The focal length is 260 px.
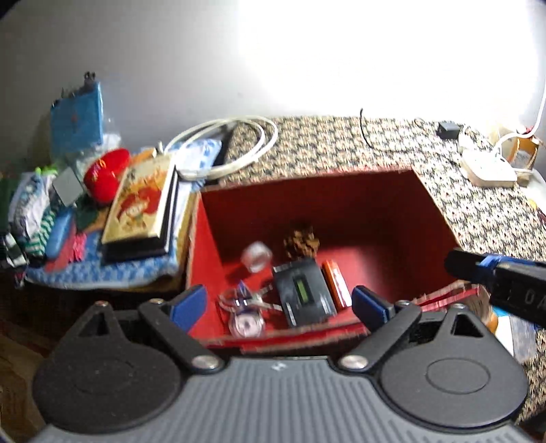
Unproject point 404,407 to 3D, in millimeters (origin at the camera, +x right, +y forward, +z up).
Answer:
(26, 40, -39)

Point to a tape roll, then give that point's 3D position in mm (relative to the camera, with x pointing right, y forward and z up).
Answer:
[257, 256], at (-33, 335, -40)

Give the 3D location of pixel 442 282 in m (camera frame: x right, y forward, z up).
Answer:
(0.194, 0.259, -0.068)

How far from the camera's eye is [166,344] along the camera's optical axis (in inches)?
2.54

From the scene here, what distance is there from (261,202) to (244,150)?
272 millimetres

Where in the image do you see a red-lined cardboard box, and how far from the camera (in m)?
(358, 204), 0.344 m

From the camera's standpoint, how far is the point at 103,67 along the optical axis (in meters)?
0.454

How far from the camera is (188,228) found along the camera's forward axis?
0.440 meters

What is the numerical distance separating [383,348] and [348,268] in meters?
0.298

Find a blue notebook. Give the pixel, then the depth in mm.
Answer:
[77,118], 487 mm

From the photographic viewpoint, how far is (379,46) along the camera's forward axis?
1.533ft

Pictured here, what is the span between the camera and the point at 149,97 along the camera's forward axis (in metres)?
0.554

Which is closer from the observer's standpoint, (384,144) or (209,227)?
(209,227)

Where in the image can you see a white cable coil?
(225, 147)

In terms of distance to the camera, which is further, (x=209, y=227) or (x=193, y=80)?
(x=193, y=80)

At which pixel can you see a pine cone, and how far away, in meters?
(301, 239), 0.346 meters

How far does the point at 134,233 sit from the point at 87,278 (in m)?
0.151

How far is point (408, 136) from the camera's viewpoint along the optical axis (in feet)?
1.834

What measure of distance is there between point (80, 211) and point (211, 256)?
444mm

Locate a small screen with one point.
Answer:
[302, 291]

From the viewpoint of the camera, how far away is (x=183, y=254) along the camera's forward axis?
0.406 metres

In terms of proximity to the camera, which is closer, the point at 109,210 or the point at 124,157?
the point at 109,210

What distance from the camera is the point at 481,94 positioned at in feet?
1.664
